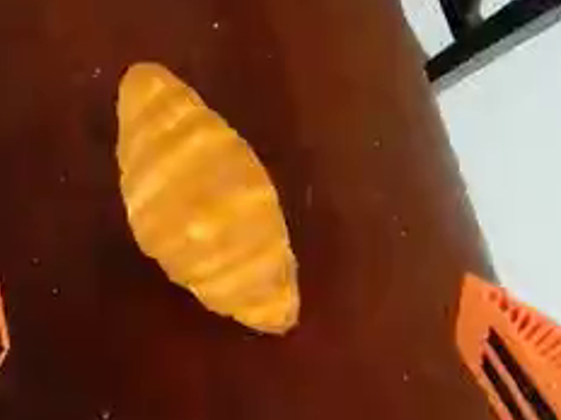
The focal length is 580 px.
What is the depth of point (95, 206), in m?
0.290
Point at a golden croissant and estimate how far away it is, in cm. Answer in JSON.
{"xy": [199, 194], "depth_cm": 25.4}
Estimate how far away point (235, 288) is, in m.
0.260
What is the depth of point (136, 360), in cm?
28.0
